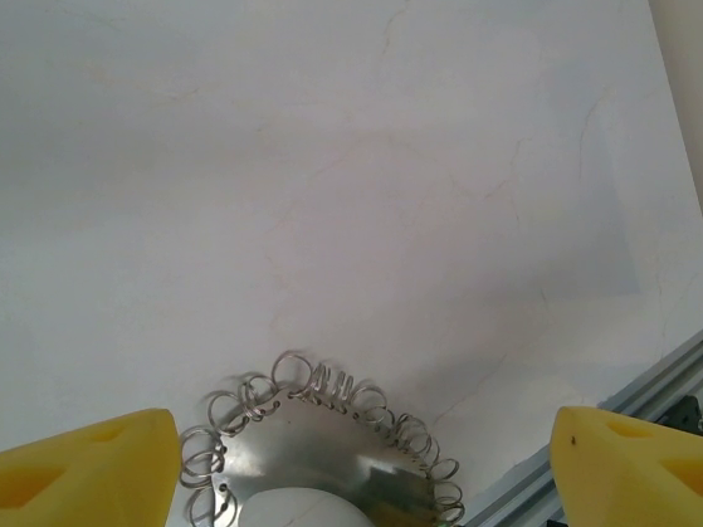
Question: i need the depth for the pale tabletop located at [356, 137]
Roughly is fine. Don't use digits.
Answer: thirty-four centimetres

Question: What distance separates pixel [304, 298] from the camera? Roughly is fine. Don't use digits.
Answer: thirty centimetres

Question: From this vantage point, how far off is pixel [590, 122]? Roughly is fine. Don't use digits.
Answer: fifty-four centimetres

Question: How distant is pixel [237, 414] from the pale tabletop located at [356, 137]? Roughly is fine. Don't use digits.
Answer: twenty centimetres

Question: In the actual world, pixel [304, 298] is how far from pixel [590, 122]? Roughly is fine. Don't use digits.
Answer: forty-two centimetres

Question: Please report the distance between the lens and pixel [409, 355]. Roughly is fine. Don't use digits.
Answer: thirty-four centimetres

Question: Is pixel [478, 512] further back in the scene than pixel [237, 414]? (Y/N)
Answer: Y

